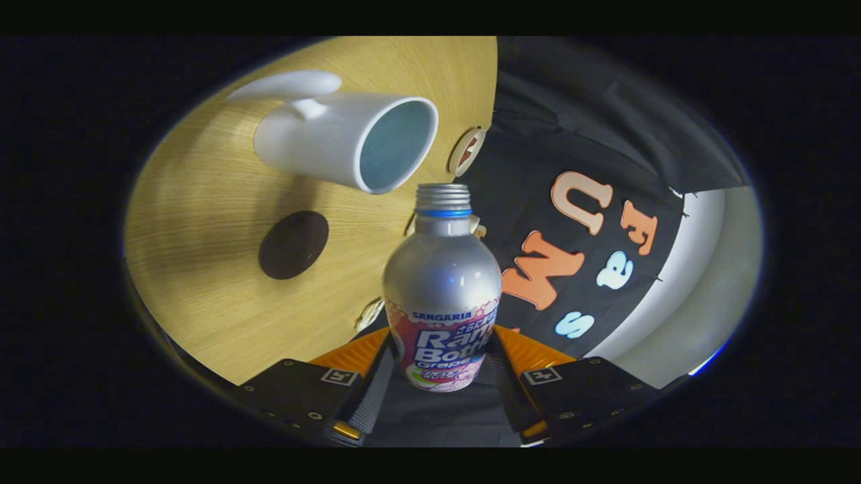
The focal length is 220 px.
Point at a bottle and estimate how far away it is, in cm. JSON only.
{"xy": [440, 276], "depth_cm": 9.6}
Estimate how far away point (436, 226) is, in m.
0.103
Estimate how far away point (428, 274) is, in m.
0.097
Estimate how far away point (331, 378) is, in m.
0.065
